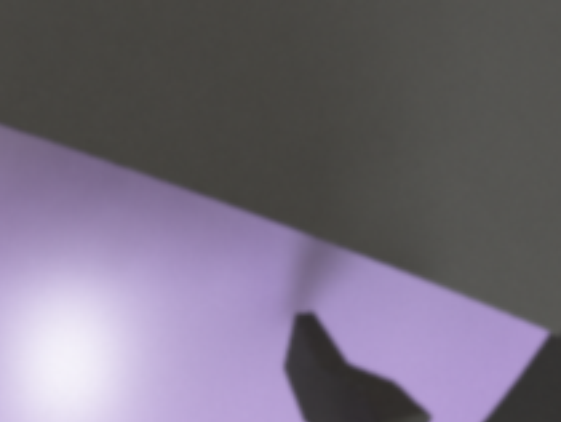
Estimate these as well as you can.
<question>camera to point (356, 300) distance pls
I need it in centimeters.</question>
<answer>15.1</answer>
<question>camera to point (76, 305) distance pls
I need it in centimeters.</question>
<answer>12.3</answer>
<question>camera to point (410, 361) distance pls
I need it in centimeters.</question>
<answer>17.1</answer>
<question>camera to point (204, 372) distance pls
I need it in centimeters.</question>
<answer>14.5</answer>
<question>camera to point (1, 417) distance pls
I need it in centimeters.</question>
<answer>13.0</answer>
<question>camera to point (324, 268) distance pls
I need it in centimeters.</question>
<answer>14.2</answer>
<question>How far apart, point to point, are point (324, 268) and point (54, 361), in centimeters?</question>
<answer>8.2</answer>
